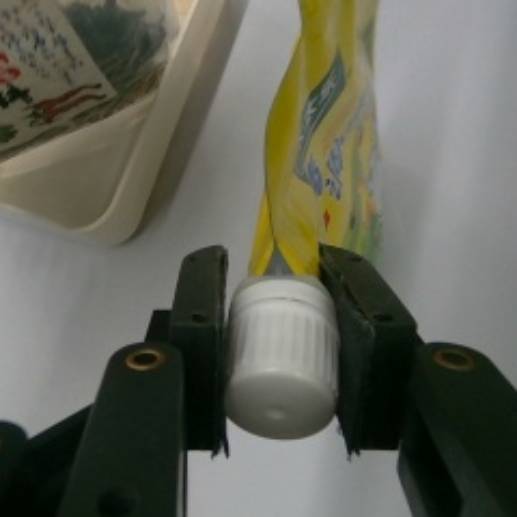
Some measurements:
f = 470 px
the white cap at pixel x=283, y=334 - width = 0.018 metres.
